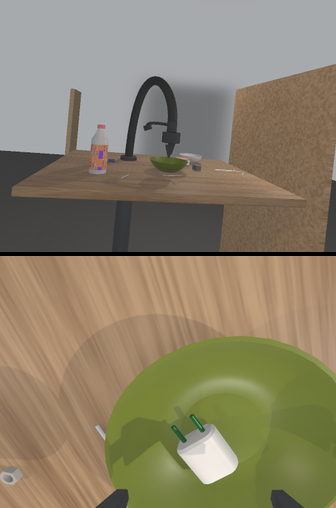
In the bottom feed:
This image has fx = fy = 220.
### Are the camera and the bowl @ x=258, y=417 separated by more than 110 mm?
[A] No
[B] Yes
B

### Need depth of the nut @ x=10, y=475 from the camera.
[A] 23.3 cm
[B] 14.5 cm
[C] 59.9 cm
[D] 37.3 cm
A

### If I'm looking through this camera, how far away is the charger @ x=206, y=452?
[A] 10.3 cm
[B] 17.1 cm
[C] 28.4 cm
B

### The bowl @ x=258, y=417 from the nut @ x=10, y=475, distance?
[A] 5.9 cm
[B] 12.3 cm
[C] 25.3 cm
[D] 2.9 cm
C

